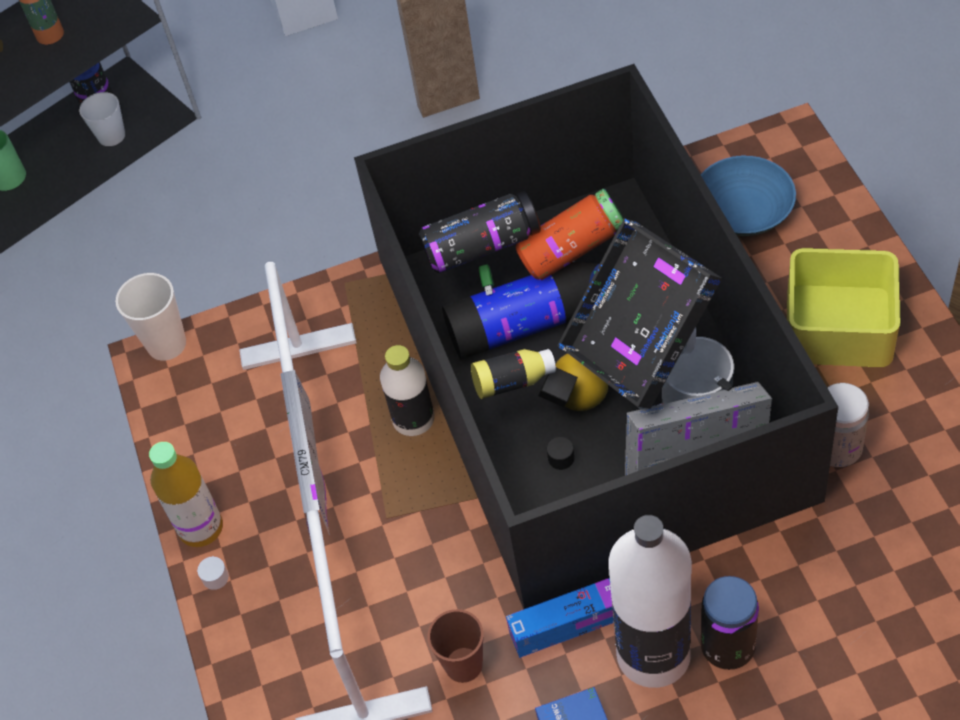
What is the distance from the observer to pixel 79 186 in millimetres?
3529

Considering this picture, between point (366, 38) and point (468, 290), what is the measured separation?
1.648 meters

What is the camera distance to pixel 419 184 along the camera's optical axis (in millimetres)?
2159

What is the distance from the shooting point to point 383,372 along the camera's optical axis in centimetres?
201.8

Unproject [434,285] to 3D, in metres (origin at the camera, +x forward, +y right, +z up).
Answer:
(2.231, -0.064, 0.105)

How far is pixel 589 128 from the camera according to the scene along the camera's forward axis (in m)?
2.188

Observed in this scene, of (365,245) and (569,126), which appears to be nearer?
(569,126)

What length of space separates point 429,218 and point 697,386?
448 mm

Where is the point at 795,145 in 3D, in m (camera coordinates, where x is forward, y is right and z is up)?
(2.310, 0.461, 0.313)

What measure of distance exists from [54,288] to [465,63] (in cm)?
100.9

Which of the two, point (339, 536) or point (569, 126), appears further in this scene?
point (569, 126)

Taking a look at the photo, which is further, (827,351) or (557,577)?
(827,351)

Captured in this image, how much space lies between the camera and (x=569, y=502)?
1.762 m

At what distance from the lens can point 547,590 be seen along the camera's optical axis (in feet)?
6.246

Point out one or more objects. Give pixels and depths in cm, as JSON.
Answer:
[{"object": "bottle", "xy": [516, 309], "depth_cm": 210.5}, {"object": "bin", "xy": [845, 305], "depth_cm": 213.7}]

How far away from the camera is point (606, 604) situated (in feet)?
6.152

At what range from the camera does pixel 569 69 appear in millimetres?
3583

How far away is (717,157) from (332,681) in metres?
0.952
